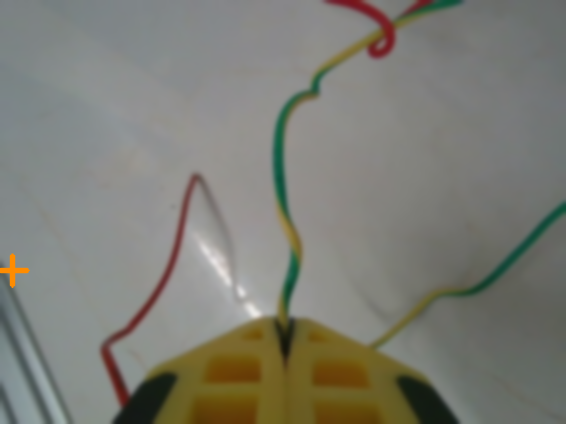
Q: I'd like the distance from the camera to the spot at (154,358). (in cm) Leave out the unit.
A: 20.0
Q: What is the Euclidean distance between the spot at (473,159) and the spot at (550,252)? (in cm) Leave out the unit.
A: 4.8
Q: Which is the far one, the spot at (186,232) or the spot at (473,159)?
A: spot at (186,232)
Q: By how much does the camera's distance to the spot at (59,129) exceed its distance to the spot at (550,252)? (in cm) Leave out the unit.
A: 11.0
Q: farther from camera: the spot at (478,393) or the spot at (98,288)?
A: spot at (98,288)
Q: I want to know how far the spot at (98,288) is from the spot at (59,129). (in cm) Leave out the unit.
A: 12.0
